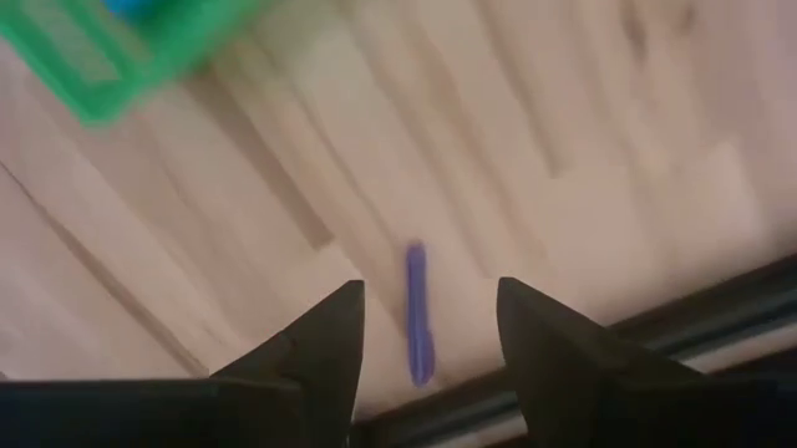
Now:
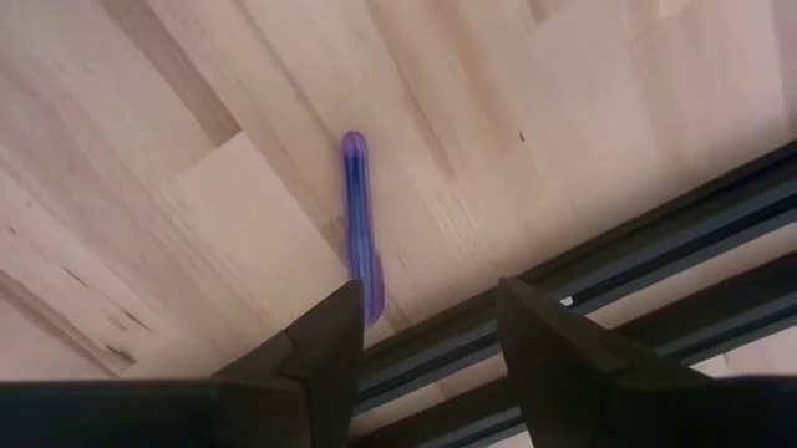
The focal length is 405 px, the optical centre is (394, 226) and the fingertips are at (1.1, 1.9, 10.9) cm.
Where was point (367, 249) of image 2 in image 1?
[422, 326]
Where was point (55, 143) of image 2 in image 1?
[208, 245]
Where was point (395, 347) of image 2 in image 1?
[441, 403]
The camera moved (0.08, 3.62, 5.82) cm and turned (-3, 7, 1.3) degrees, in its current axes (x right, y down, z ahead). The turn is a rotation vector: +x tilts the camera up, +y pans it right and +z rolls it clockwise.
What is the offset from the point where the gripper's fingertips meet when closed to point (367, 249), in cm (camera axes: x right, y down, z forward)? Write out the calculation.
Match in image 1: (422, 326)
Lens distortion: small
Corrected for the turn = (422, 326) rotated by (3, -7, -1.3) degrees = (374, 304)
Parallax in y = 304 - 249 = 55 px
Pixels from centre = 304 - 226 = 78 px
Depth = (focal length * move down - pixels from centre * move ahead) / parallax = (405 * 3.62 - 78 * 5.82) / 55 = (1466.1 - 453.96) / 55 = 1012.14 / 55 = 18.4 cm
Right of the camera = (x - centre x) * depth / focal length = (367 - 394) * 18.4 / 405 = -1.2 cm
Down from the camera = (y - centre y) * depth / focal length = (249 - 226) * 18.4 / 405 = 1.0 cm
From the fingertips = (right, down, depth) - fingertips = (-1.2, 1.0, 18.4) - (1.1, 1.9, 10.9) = (-2.3, -0.9, 7.5) cm
Between the fingers? no
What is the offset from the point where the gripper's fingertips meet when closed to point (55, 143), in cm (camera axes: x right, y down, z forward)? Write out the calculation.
Match in image 1: (208, 245)
Lens distortion: small
Corrected for the turn = (208, 245) rotated by (3, -7, -1.3) degrees = (145, 229)
Parallax in x = 145 - 55 = 90 px
Pixels from centre = 145 - 394 = -249 px
Depth = (focal length * move right - pixels from centre * move ahead) / parallax = (405 * 0.08 - (-249) * 5.82) / 90 = (32.4 - (-1449.18)) / 90 = 1481.58 / 90 = 16.5 cm
Right of the camera ≈ -14.0 cm
Down from the camera ≈ -3.4 cm
From the fingertips = (right, down, depth) - fingertips = (-14.0, -3.4, 16.5) - (1.1, 1.9, 10.9) = (-15.1, -5.3, 5.6) cm
Between the fingers? no
